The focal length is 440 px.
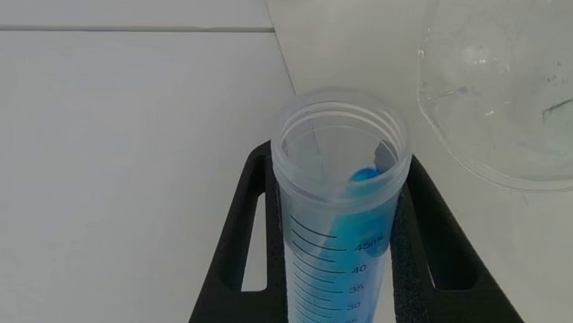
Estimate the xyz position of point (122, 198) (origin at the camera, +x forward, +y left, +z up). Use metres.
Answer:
(0.325, 0.121, -0.028)

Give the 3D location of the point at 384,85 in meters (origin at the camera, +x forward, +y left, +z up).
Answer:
(0.338, -0.076, 0.059)

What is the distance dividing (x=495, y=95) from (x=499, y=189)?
5.7 cm

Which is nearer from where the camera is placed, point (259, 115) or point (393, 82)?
point (393, 82)

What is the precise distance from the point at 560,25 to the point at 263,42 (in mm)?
277

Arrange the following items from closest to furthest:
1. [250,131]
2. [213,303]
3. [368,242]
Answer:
[213,303], [368,242], [250,131]

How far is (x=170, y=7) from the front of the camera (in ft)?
1.315

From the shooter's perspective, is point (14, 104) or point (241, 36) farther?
point (241, 36)

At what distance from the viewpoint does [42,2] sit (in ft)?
1.160

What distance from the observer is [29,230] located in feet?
0.962

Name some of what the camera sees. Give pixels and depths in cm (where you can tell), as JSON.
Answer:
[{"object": "beaker", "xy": [545, 69]}, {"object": "blue test tube", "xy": [339, 217], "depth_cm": 10.2}]

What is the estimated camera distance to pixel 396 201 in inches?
4.17

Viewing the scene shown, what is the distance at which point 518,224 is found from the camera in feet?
0.834

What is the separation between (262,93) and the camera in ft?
1.352

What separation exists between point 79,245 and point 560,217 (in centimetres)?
30.2

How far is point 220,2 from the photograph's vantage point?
1.403ft

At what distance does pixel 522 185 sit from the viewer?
9.77 inches

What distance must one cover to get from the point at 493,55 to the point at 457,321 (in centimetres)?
22.2
